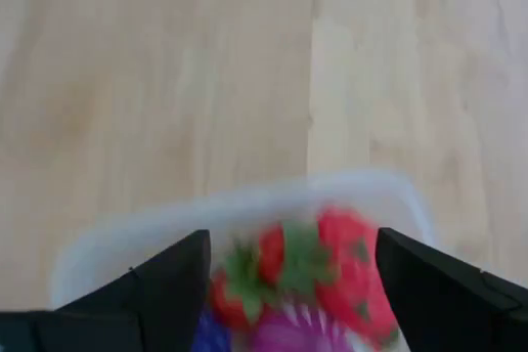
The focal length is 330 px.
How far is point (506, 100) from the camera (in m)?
0.267
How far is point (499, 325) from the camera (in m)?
0.057
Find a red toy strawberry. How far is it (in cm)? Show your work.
Location: (242, 295)
Edges: (216, 316), (257, 272)
Size in pixels = sqrt((257 - 216)**2 + (316 - 272)**2) = 60 px
True size ~ 2.7 cm
Depth = focal length * true size / size in pixels = 330 * 2.7 / 60 = 14.9 cm
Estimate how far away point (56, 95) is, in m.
0.195
